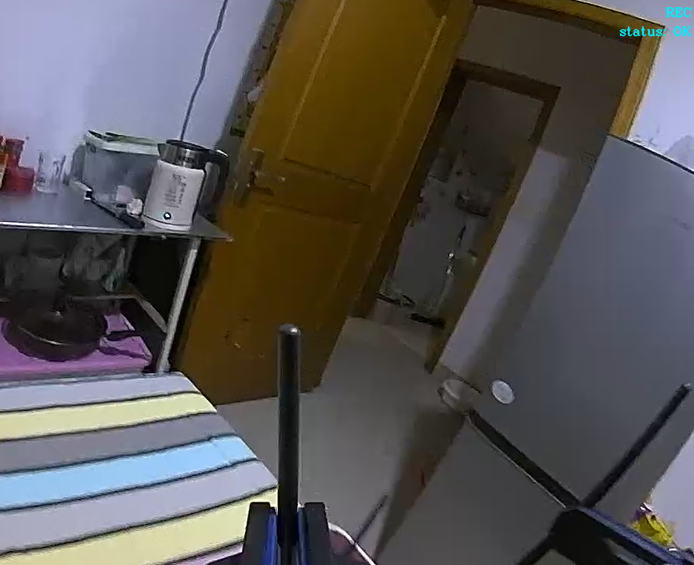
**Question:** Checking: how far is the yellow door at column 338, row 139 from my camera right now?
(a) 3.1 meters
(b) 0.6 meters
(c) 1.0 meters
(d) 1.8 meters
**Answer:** (d) 1.8 meters

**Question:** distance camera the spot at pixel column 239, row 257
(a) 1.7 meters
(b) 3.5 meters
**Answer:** (a) 1.7 meters

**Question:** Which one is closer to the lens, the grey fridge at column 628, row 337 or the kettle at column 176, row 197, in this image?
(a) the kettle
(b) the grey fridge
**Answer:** (b) the grey fridge

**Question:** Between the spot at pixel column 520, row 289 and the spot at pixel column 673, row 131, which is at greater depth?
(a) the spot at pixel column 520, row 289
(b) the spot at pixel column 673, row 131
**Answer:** (a) the spot at pixel column 520, row 289

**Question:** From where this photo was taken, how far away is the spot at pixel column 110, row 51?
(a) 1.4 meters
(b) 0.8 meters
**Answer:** (a) 1.4 meters

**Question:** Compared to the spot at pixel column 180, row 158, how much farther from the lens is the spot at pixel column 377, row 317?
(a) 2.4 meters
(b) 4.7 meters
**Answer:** (a) 2.4 meters

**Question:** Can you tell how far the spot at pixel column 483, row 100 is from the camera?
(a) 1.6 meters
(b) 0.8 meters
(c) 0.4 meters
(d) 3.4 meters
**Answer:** (d) 3.4 meters

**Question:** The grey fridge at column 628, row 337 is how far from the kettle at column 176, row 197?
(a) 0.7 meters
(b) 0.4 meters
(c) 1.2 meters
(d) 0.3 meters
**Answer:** (c) 1.2 meters

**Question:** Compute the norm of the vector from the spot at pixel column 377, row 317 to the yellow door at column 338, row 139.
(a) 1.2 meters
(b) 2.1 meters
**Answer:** (b) 2.1 meters

